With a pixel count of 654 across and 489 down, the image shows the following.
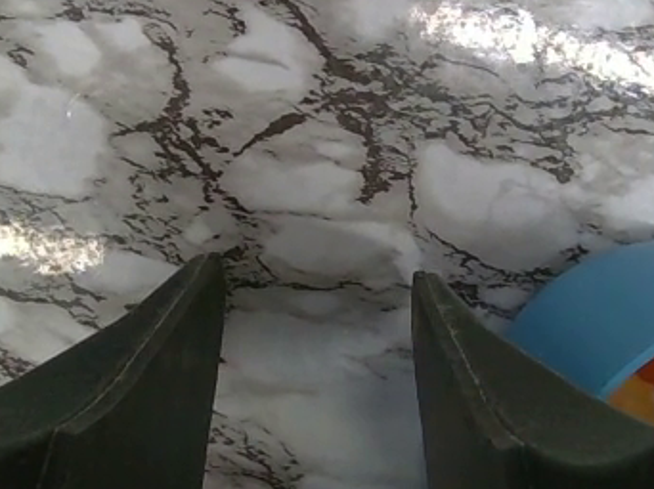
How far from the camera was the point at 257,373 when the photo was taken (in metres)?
0.164

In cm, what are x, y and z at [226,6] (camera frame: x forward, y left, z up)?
(13.7, 1.9, 4.4)

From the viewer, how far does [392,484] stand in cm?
17.7

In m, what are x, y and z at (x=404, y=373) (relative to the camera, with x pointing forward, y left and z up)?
(0.168, -0.017, -0.028)

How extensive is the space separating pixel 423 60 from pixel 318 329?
0.199 feet

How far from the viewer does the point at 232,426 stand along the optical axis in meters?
0.167

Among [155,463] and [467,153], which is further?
[467,153]

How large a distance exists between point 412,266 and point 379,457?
0.047 metres

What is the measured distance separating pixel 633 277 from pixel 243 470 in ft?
0.309

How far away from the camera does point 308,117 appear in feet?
0.479

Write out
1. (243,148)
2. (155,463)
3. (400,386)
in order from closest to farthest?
(155,463), (243,148), (400,386)

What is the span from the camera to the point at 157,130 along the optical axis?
144 millimetres

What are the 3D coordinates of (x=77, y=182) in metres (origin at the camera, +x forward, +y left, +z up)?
(0.145, 0.048, 0.012)

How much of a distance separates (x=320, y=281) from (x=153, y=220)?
0.119 ft

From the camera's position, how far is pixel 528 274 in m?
0.163

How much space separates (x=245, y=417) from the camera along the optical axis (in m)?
0.167

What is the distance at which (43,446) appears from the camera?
70 mm

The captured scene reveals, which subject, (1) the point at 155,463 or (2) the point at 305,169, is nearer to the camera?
(1) the point at 155,463

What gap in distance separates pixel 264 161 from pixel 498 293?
0.059m

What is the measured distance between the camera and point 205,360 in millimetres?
132

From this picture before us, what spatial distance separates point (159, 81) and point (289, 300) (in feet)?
0.170

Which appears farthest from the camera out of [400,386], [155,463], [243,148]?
[400,386]

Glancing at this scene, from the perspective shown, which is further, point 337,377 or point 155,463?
point 337,377
